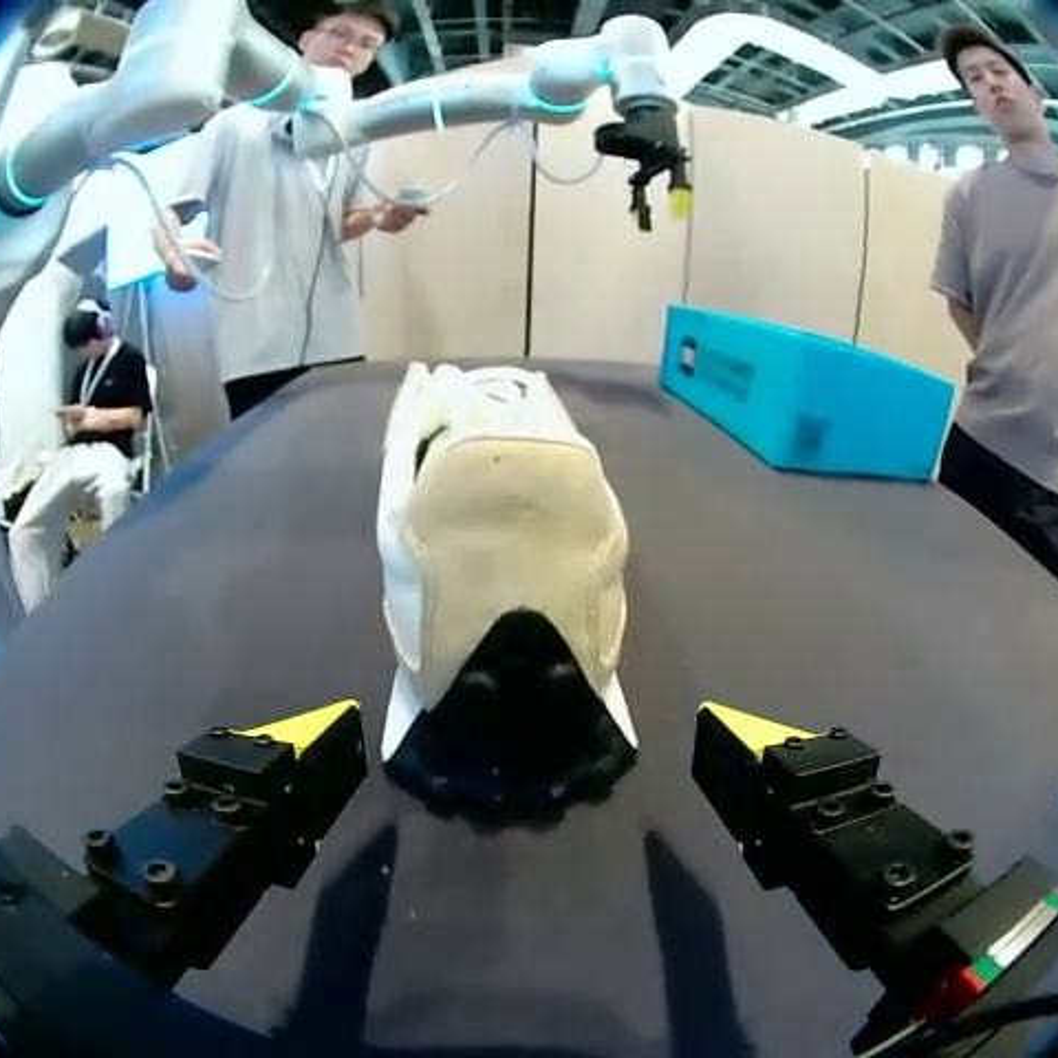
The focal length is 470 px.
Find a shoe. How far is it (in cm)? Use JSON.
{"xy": [503, 523], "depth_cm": 10.3}
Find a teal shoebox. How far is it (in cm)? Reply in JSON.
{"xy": [821, 406], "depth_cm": 39.4}
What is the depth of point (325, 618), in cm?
22.2
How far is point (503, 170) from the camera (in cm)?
127.1
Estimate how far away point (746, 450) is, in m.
0.47
